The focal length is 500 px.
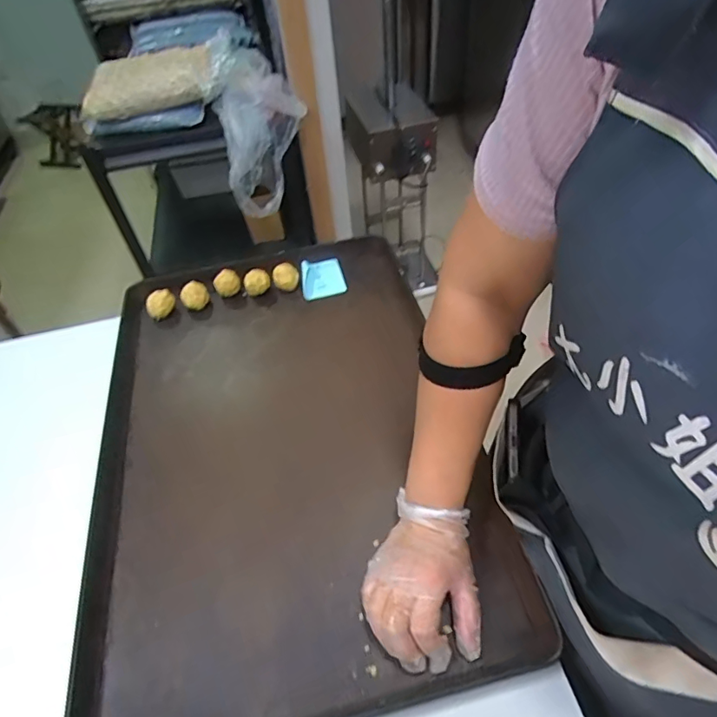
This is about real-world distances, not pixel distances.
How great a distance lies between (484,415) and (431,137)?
4.316ft

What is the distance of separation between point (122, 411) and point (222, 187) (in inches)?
55.37

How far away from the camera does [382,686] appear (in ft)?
1.351

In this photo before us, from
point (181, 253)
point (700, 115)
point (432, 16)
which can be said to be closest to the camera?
point (700, 115)

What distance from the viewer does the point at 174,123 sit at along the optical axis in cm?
127.9

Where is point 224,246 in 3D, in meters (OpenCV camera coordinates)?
(-0.469, -0.393, 1.744)

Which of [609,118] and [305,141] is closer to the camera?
[609,118]

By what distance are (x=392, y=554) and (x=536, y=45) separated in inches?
15.29

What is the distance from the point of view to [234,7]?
6.076ft

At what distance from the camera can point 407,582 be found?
416mm

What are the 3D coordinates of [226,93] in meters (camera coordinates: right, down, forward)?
(-0.322, -0.649, 1.220)

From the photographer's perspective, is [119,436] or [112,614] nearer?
[112,614]

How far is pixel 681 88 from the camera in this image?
190 mm

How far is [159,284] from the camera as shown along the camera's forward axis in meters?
0.779

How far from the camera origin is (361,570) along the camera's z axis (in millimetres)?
478

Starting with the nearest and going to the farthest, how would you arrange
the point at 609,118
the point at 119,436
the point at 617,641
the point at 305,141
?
the point at 609,118, the point at 617,641, the point at 119,436, the point at 305,141

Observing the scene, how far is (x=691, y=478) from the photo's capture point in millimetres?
222

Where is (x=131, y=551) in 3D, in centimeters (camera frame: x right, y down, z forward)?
(-23.2, 19.8, 51.0)

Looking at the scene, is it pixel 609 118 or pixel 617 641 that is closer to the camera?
pixel 609 118

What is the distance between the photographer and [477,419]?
42.9 cm

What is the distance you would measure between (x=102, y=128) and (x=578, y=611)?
151.8 cm

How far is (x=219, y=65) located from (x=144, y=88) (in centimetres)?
19.1

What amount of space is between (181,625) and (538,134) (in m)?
0.485
